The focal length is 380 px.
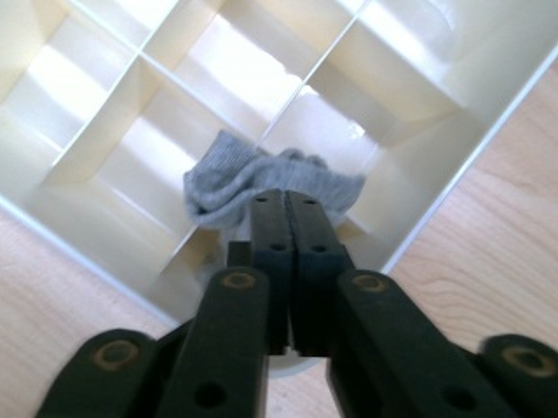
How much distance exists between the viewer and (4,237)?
0.182 m

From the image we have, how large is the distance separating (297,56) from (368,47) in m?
0.044

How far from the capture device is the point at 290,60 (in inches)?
7.66

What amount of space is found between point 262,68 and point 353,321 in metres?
0.158

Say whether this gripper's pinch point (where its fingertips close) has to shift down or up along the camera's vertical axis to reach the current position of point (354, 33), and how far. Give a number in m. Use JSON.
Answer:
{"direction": "up", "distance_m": 0.080}

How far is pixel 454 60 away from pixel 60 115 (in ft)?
0.670

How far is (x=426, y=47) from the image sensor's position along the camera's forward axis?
0.203 metres

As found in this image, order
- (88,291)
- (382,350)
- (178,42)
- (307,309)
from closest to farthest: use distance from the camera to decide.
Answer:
(382,350) → (307,309) → (178,42) → (88,291)

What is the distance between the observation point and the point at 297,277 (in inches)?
3.21

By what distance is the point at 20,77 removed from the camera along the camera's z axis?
0.177m

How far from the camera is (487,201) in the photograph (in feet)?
0.710

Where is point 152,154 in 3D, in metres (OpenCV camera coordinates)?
(-0.064, -0.028, 0.188)

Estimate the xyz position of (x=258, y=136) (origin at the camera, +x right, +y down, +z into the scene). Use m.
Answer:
(-0.011, -0.037, 0.195)

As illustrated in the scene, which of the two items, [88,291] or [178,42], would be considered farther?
[88,291]

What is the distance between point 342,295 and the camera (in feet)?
0.231

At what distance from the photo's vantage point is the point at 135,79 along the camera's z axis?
0.499 ft

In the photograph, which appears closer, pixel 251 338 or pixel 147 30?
pixel 251 338

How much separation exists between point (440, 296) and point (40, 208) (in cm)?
20.0

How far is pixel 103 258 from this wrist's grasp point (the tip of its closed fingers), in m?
0.061

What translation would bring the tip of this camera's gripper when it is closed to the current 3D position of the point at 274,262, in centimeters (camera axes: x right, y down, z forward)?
(-0.1, 0.5, -3.3)

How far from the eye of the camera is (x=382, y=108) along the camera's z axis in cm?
20.2

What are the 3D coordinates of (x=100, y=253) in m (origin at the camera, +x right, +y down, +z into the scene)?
(-0.061, 0.015, 0.124)

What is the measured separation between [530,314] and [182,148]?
0.703ft

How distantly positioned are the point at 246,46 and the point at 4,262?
0.166 metres

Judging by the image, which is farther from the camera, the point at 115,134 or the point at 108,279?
the point at 115,134

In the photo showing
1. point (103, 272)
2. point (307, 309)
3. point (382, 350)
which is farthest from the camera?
point (103, 272)

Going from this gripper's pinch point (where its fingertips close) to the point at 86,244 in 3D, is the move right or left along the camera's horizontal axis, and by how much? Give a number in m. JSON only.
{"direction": "left", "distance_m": 0.064}
